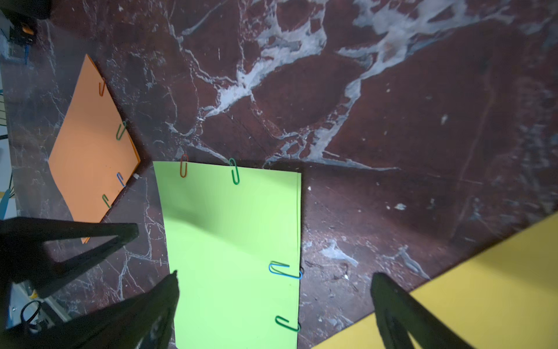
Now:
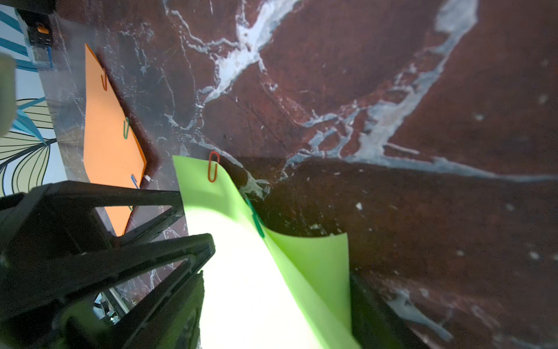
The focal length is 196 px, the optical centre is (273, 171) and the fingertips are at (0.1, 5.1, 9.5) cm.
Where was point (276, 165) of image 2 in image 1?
[258, 163]
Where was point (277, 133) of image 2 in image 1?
[260, 142]
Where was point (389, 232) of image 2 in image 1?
[325, 203]
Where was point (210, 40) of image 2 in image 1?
[215, 75]
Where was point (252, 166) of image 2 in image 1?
[239, 164]
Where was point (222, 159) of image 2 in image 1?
[216, 159]
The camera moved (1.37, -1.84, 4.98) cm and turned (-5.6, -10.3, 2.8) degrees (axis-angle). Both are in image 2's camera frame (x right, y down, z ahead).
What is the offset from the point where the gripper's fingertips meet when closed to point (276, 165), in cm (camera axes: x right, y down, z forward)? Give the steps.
Match in image 1: (258, 163)
Lens distortion: small
Corrected for the turn = (258, 163) rotated by (5.6, 10.3, -2.8) degrees = (293, 143)
Disparity in y = 143 − 165 = -22 px
Pixels from centre = 143 − 171 = -28 px
Depth = (focal length × move down − pixels from centre × move ahead) / disparity = (196 × (-1.84) − (-28) × 4.98) / (-22) = (-360.64 − (-139.44)) / (-22) = -221.2 / (-22) = 10.1 cm
Right of the camera = (x − centre x) × depth / focal length = (276 − 273) × 10.1 / 196 = 0.2 cm
Down from the camera = (y − centre y) × depth / focal length = (165 − 171) × 10.1 / 196 = -0.3 cm
Offset = (right, down, depth) − fingertips = (0.2, -0.3, 10.1) − (0.1, 5.1, 9.5) = (0.1, -5.4, 0.6) cm
If I closed now, would that point be between the fingertips? no
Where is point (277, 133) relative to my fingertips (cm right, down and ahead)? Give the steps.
Match in image 1: (260, 142)
Lens distortion: small
Corrected for the turn = (260, 142) rotated by (5.6, 10.3, -2.8) degrees = (294, 122)
Disparity in x = 294 − 277 = 17 px
Pixels from centre = 294 − 273 = 21 px
Depth = (focal length × move right − pixels from centre × move ahead) / disparity = (196 × 1.37 − 21 × 4.98) / 17 = (268.52 − 104.58) / 17 = 163.94 / 17 = 9.6 cm
Right of the camera = (x − centre x) × depth / focal length = (277 − 273) × 9.6 / 196 = 0.2 cm
Down from the camera = (y − centre y) × depth / focal length = (133 − 171) × 9.6 / 196 = -1.9 cm
Offset = (right, down, depth) − fingertips = (0.2, -1.9, 9.6) − (0.1, 5.1, 9.5) = (0.1, -7.0, 0.1) cm
If I closed now, would that point be between the fingertips? no
